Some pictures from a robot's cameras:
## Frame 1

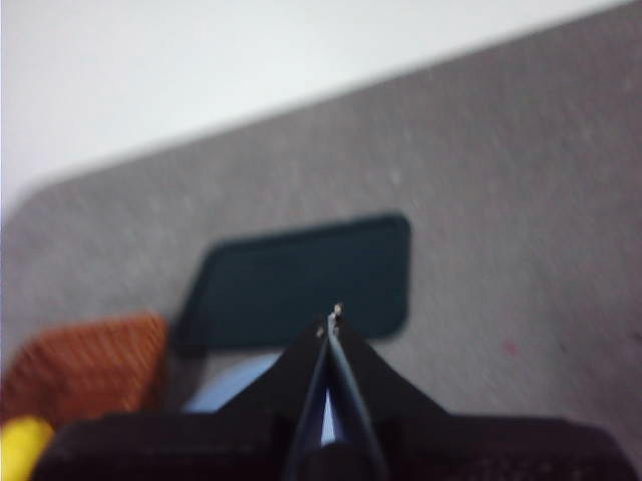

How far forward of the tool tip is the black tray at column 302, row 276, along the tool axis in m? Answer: 0.343 m.
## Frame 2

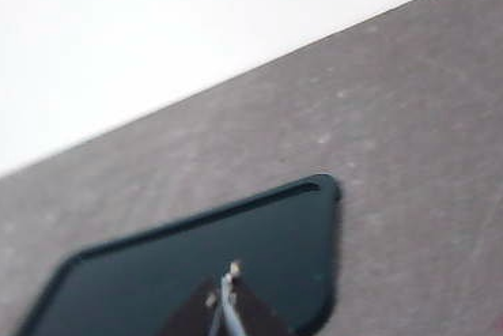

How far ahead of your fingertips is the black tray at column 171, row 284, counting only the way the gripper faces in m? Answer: 0.276 m.
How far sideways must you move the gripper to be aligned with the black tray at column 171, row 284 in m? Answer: Left by 0.037 m.
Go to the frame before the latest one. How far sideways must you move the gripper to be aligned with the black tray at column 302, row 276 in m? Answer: Left by 0.029 m.
